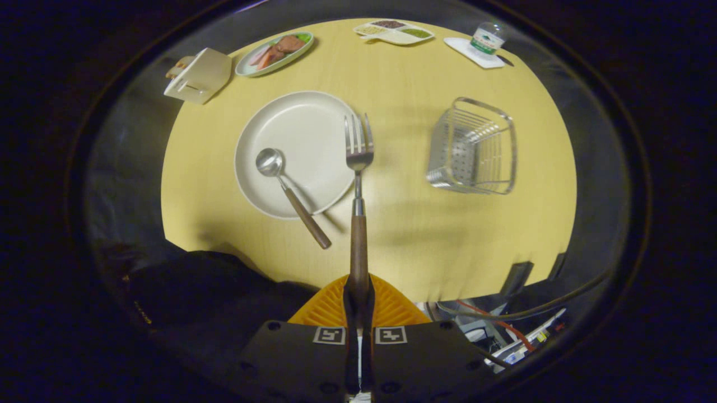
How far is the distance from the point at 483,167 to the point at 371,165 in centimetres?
16.8

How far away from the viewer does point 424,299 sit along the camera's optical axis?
24.9cm

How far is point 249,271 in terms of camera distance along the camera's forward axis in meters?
0.259

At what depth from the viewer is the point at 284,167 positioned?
25.3 cm

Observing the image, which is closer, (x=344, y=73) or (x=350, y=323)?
(x=350, y=323)

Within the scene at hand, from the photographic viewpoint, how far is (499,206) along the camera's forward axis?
23.7cm

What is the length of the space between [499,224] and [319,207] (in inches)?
11.16

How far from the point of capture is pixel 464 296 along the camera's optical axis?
0.246m

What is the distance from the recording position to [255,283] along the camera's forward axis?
240 mm

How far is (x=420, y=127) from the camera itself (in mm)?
238

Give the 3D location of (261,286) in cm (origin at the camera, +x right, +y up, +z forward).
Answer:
(-16.2, -14.5, 24.1)

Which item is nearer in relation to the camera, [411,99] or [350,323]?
[350,323]

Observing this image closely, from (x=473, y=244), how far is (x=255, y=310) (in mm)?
332

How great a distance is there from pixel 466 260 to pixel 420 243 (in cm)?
8.8

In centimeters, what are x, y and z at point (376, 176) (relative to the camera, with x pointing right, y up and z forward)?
(2.0, 5.1, 24.9)

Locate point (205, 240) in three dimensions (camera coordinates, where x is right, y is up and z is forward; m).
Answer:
(-0.320, -0.074, 0.270)

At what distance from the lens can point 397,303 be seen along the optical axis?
0.309ft

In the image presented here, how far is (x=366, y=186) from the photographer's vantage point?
250 mm

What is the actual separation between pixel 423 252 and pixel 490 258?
127 mm

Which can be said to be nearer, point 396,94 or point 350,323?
point 350,323

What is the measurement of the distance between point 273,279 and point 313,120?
30.3 centimetres
